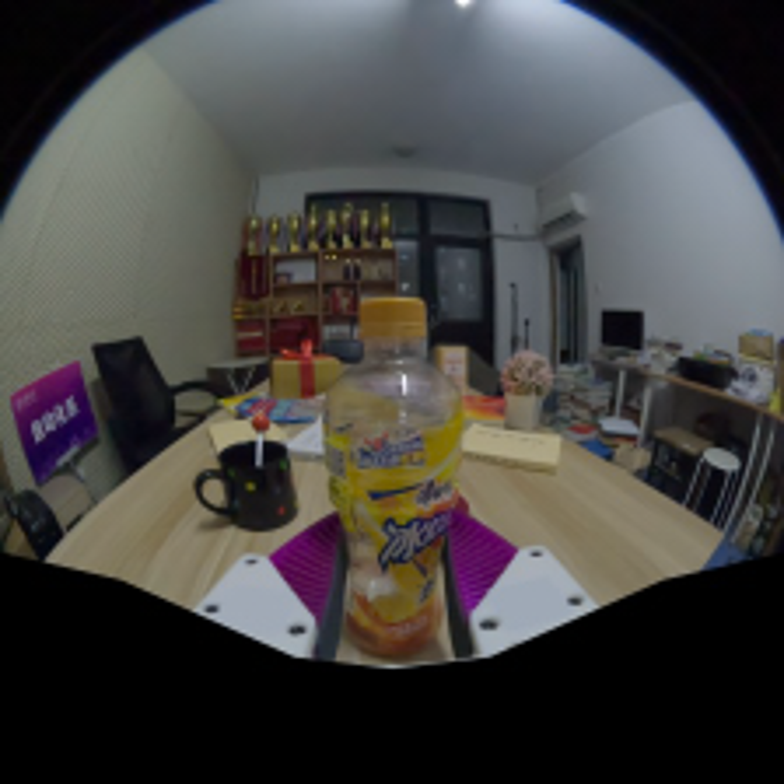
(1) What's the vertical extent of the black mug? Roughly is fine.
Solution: It's 3 inches tall.
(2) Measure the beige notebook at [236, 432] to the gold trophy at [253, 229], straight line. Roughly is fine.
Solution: Best guess: 133 inches.
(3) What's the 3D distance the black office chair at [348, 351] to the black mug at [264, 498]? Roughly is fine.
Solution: 89 inches or so.
